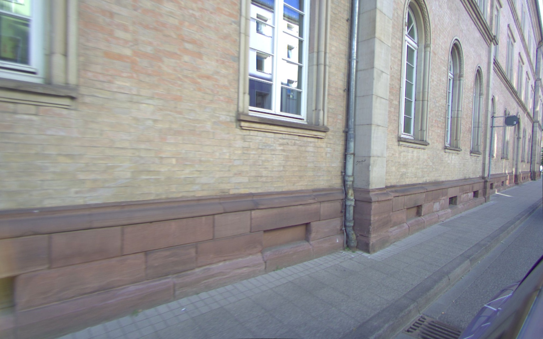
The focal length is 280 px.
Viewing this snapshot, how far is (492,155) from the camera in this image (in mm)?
12981

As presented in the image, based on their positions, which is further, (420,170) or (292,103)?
(420,170)

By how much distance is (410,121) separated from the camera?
6.28 meters

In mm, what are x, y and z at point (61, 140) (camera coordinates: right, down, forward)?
(-1589, -193, 2159)

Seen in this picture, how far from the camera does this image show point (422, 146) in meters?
6.00

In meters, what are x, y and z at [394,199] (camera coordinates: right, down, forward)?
(2.21, 0.57, 4.92)

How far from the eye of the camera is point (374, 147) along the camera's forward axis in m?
4.34

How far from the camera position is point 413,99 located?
20.3 ft

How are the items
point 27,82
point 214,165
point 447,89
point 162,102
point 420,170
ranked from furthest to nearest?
point 447,89 > point 420,170 > point 214,165 > point 162,102 > point 27,82

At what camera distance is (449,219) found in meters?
6.78

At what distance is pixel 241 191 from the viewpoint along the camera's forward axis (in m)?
3.28

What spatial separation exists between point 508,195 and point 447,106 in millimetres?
7358

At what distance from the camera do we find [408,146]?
5.46 m

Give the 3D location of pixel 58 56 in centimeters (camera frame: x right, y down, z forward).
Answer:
(-158, -80, 211)

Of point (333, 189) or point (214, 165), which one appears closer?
point (214, 165)

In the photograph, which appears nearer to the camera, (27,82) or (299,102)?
(27,82)

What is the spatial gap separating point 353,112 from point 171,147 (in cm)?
289

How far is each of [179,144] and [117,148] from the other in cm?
55

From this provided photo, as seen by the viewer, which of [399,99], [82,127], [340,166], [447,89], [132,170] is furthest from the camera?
[447,89]

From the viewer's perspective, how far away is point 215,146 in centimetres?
303

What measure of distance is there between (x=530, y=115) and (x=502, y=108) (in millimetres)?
14858

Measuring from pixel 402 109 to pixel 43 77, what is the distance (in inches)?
225

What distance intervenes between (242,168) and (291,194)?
2.70 ft
